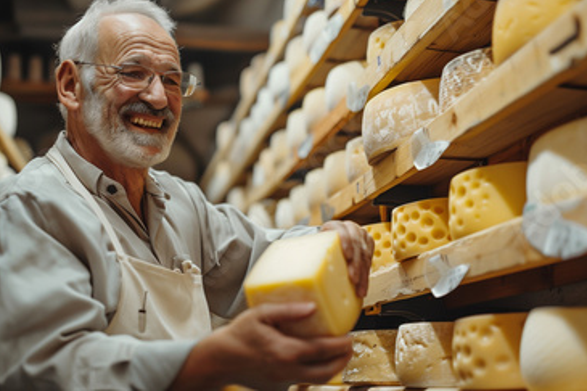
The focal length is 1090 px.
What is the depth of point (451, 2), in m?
1.213
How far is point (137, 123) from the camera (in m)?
1.430
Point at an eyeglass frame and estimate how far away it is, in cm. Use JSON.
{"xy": [153, 74], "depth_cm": 144.7}
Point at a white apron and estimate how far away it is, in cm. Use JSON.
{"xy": [150, 287], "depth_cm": 129.6}
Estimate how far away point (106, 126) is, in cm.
140.6
